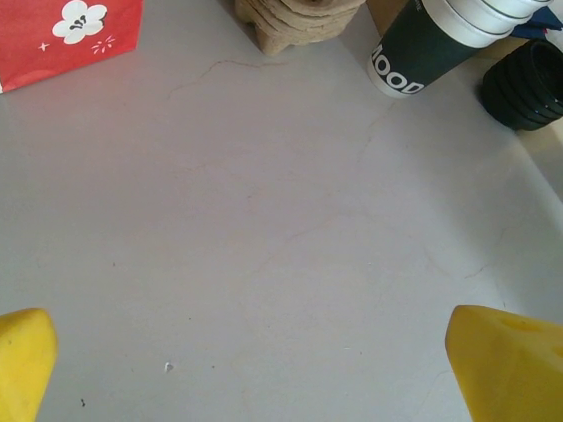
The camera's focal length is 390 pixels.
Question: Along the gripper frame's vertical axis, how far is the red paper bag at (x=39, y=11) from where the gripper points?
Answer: Move 6.3 cm up.

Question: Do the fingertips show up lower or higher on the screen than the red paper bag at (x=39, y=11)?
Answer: The fingertips are lower in the 2D image.

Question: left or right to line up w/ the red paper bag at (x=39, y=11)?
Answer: It's left for the red paper bag at (x=39, y=11).

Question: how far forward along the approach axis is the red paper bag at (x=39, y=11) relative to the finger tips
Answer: I'd say 17.6 cm.

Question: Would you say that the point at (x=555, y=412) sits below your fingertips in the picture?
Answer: Yes.

